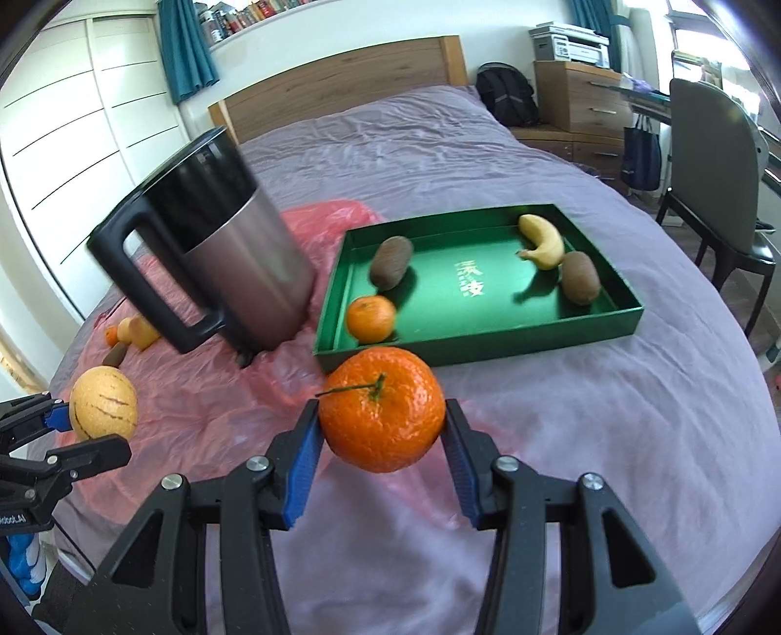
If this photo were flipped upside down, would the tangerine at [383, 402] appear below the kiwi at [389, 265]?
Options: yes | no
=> no
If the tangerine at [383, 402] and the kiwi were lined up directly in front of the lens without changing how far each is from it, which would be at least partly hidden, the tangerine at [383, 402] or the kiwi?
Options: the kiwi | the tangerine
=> the kiwi
